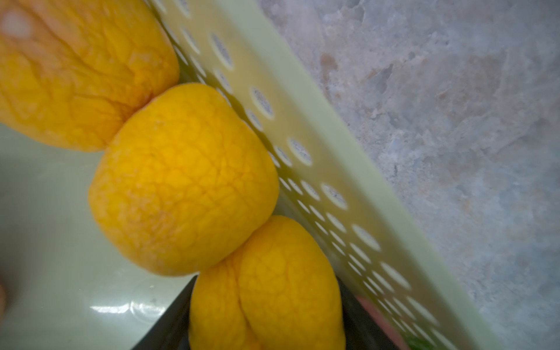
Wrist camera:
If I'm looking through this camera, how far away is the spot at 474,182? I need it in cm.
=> I'd say 14.5 cm.
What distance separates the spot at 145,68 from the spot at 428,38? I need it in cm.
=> Somewhere around 17.5 cm.
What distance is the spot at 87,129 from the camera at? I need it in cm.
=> Looks like 6.4 cm.
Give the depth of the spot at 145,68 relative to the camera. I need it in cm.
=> About 6.5 cm from the camera.
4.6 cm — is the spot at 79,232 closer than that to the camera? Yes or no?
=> No.
